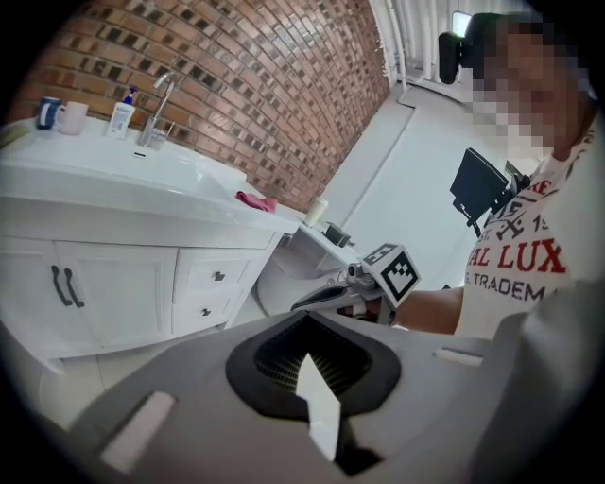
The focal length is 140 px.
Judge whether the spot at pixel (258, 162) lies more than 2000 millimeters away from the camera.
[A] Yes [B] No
[B] No
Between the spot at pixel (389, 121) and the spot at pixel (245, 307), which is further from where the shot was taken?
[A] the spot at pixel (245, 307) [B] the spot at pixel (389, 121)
[B] the spot at pixel (389, 121)
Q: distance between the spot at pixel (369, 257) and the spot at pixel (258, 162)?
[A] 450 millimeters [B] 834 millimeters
[B] 834 millimeters
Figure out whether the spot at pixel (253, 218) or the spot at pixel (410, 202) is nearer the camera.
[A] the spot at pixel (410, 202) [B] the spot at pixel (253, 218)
[B] the spot at pixel (253, 218)
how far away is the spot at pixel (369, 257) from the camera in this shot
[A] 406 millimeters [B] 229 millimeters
[B] 229 millimeters
